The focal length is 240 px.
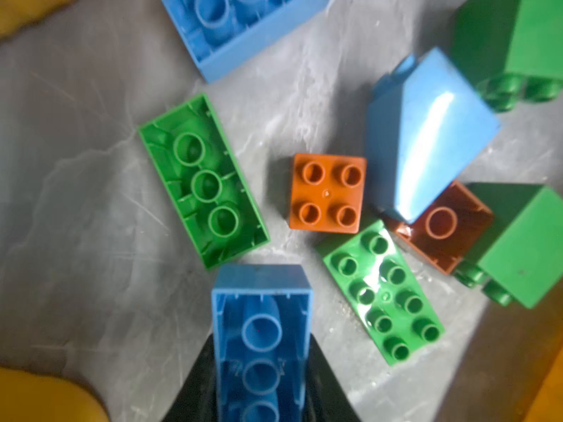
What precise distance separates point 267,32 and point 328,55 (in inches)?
1.31

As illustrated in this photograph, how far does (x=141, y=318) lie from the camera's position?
12.7 cm

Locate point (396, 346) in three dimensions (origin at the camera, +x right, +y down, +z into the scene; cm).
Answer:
(5.3, 5.9, 11.5)

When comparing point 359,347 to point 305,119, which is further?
point 359,347

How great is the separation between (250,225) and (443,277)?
0.366 feet

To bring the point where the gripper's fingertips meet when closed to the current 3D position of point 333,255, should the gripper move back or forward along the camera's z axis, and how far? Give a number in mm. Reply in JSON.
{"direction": "forward", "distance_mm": 17}

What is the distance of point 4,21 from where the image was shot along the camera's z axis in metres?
0.091

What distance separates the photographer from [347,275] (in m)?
0.107

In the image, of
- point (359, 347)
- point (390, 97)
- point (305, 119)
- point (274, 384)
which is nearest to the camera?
point (274, 384)

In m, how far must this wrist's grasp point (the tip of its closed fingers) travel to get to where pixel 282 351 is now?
0.020

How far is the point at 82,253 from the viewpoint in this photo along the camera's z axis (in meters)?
0.119

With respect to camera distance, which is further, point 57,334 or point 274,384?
point 57,334

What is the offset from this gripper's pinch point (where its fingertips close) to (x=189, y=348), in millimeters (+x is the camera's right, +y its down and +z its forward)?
(-45, 22, 38)

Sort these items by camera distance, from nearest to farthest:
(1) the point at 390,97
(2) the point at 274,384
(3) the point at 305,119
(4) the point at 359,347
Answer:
(2) the point at 274,384 < (1) the point at 390,97 < (3) the point at 305,119 < (4) the point at 359,347

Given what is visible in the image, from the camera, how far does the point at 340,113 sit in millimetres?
120

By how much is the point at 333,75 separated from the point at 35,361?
0.725ft

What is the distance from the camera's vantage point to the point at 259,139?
0.389ft

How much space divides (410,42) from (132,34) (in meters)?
0.133

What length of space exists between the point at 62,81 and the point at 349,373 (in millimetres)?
211

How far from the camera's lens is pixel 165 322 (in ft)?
0.420

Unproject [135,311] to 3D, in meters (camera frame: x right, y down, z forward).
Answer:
(-0.082, 0.053, 0.126)

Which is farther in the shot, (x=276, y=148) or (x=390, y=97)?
(x=276, y=148)

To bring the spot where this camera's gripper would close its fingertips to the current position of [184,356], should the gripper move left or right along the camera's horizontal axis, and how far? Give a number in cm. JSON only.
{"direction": "left", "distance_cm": 4.8}

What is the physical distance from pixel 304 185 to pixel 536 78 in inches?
3.64

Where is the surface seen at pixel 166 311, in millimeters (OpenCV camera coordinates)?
(-65, 53, 127)

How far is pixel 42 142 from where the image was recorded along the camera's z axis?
0.110 m

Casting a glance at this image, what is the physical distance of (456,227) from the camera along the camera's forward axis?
11.5 centimetres
